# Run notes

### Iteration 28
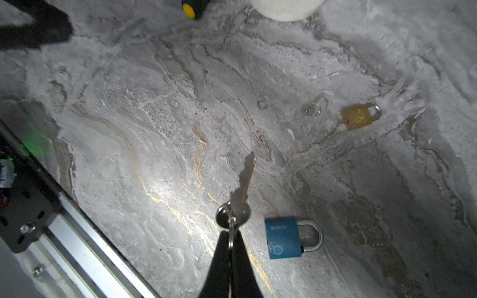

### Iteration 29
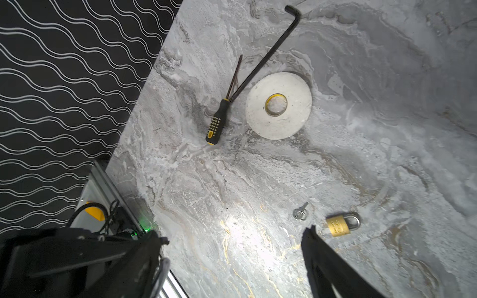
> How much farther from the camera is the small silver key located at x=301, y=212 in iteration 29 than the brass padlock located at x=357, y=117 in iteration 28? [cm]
7.8 centimeters.
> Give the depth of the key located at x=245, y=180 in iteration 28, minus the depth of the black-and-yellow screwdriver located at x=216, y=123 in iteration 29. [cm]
-13.5 centimeters.
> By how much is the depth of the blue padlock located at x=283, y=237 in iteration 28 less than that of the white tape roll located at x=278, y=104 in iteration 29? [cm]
13.3 centimeters.
